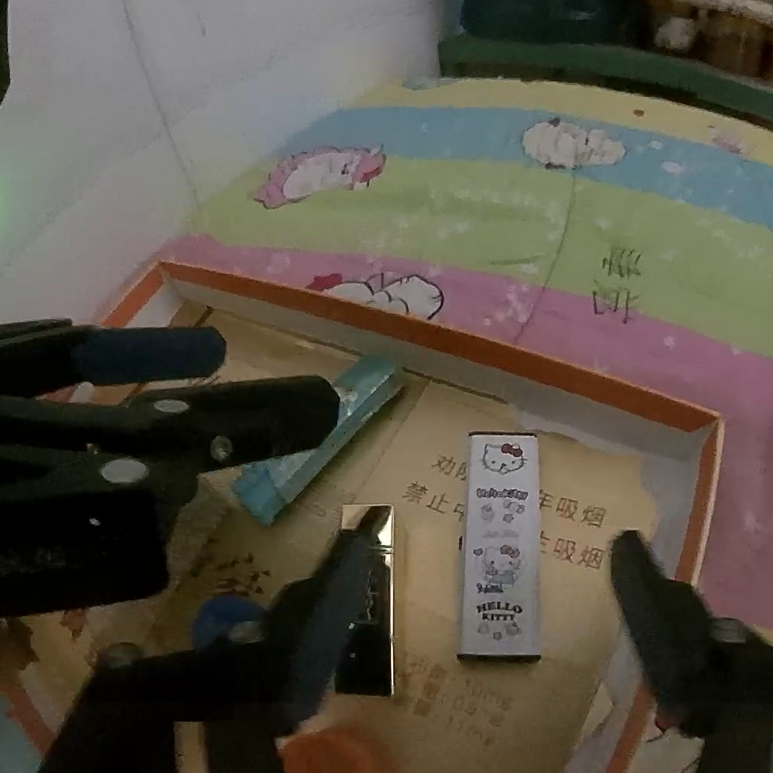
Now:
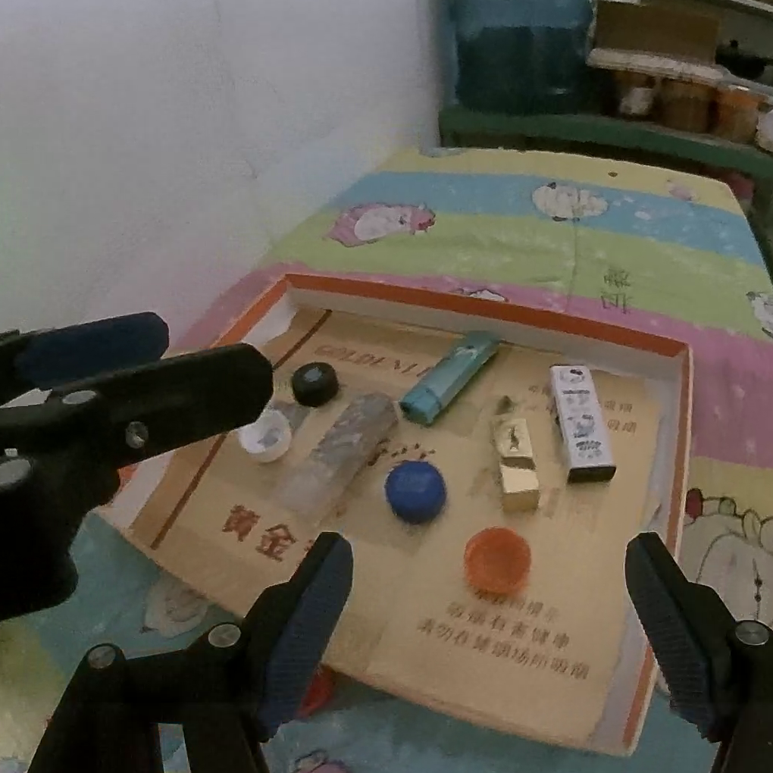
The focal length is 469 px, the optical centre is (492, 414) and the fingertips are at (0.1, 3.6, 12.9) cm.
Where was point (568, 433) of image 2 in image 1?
[469, 581]
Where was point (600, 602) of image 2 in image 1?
out of view
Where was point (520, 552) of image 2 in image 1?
[360, 767]
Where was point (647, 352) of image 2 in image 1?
[648, 419]
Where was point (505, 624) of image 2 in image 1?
out of view
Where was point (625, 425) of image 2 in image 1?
[584, 554]
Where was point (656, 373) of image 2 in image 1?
[661, 447]
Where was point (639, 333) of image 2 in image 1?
[638, 391]
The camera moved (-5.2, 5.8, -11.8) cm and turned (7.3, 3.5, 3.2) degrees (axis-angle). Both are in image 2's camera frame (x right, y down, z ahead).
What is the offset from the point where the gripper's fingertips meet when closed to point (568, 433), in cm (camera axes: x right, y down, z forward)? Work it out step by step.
Same point in image 1: (469, 581)
Lens distortion: small
Without the rotation = (469, 581) rotated by (-7.3, -3.5, -3.2) degrees = (450, 655)
Parallax in y = 655 − 433 = 222 px
Pixels from centre = 655 − 414 = 241 px
Depth = (focal length × move down − pixels from centre × move ahead) ÷ parallax = (469 × 5.8 − 241 × (-11.8)) ÷ 222 = (2720.2 − (-2843.8)) ÷ 222 = 5564 ÷ 222 = 25.1 cm
Right of the camera = (x − centre x) × depth ÷ focal length = (568 − 492) × 25.1 ÷ 469 = 4.1 cm
Down from the camera = (y − centre y) × depth ÷ focal length = (433 − 414) × 25.1 ÷ 469 = 1.0 cm
From the fingertips = (right, down, depth) − fingertips = (4.1, 1.0, 25.1) − (0.1, 3.6, 12.9) = (4.0, -2.6, 12.2) cm
Would closing now pinch that exact spot? no
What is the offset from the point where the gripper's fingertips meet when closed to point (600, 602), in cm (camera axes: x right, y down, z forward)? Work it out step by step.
Same point in image 1: out of view, so can't triangulate
Depth by eye ≈ 19.8 cm
Right of the camera ≈ 4.9 cm
Down from the camera ≈ 8.6 cm
From the fingertips = (right, down, depth) − fingertips = (4.9, 8.6, 19.8) − (0.1, 3.6, 12.9) = (4.8, 5.0, 6.9) cm
Would closing now pinch that exact spot? no
